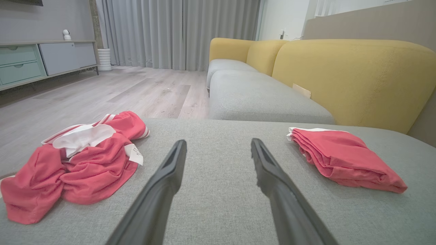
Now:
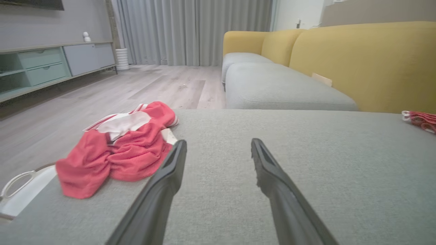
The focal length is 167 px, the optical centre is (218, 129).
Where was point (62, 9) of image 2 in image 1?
[40, 4]
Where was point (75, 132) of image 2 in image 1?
[45, 137]
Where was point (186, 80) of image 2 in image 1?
[171, 84]
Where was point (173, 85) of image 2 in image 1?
[157, 89]
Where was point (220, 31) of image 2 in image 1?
[207, 37]
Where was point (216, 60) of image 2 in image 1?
[202, 65]
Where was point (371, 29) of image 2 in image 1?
[347, 44]
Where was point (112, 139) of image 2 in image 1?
[68, 155]
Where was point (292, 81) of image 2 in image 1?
[273, 92]
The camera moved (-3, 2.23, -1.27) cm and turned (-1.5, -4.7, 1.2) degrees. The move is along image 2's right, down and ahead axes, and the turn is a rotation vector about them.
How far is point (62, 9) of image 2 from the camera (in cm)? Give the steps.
Same point in image 1: (40, 4)
Lens distortion: too large to triangulate
Depth ~ 192.4 cm
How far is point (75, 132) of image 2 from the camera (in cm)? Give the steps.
Same point in image 1: (45, 137)
Lens distortion: too large to triangulate
Depth ~ 110.3 cm
